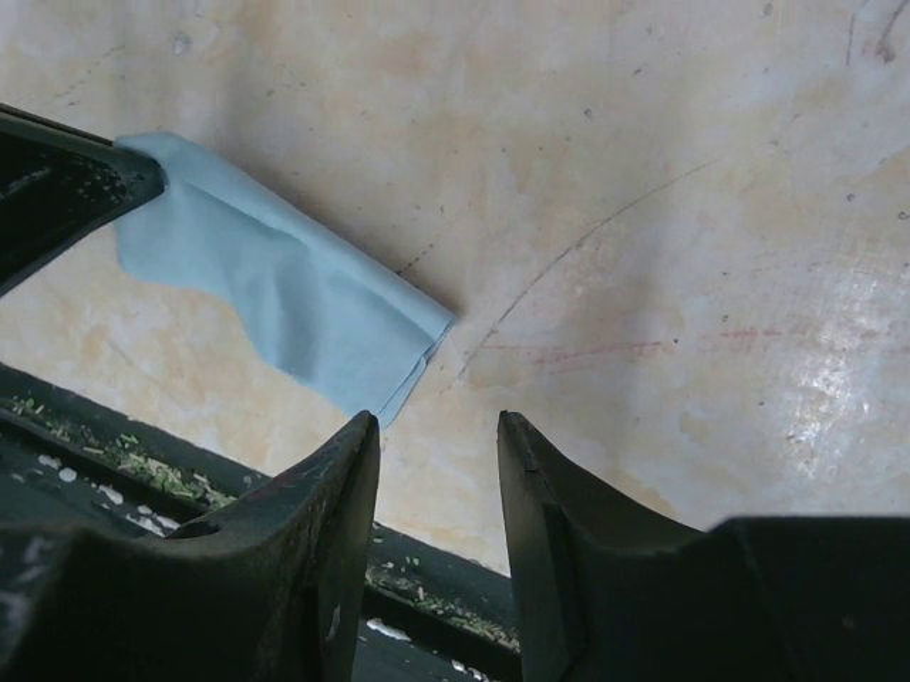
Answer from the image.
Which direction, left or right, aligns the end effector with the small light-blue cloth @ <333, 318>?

That's left.

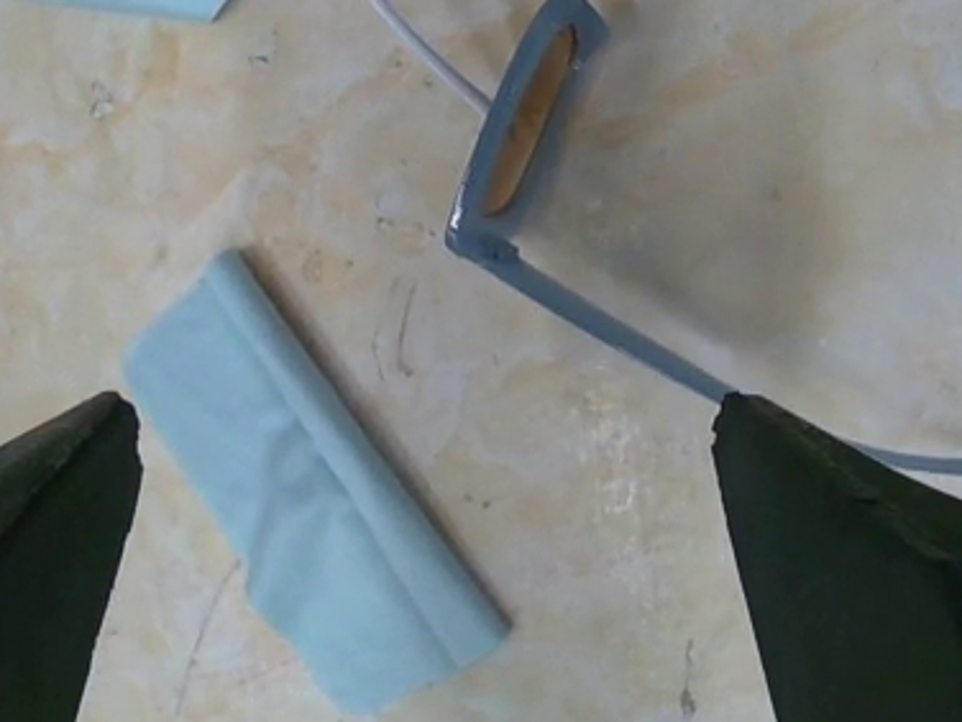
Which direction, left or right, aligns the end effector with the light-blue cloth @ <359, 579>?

That's left.

